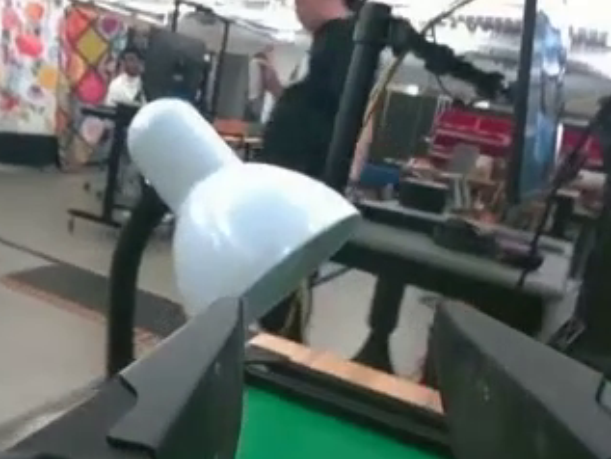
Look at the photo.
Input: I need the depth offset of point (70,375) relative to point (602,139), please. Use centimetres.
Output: around 184.7 cm
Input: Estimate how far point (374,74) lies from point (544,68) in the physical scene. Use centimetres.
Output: around 28.3 cm
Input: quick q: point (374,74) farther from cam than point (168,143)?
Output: yes
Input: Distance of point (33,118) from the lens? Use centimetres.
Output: around 544.5 cm
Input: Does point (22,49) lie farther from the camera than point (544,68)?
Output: yes
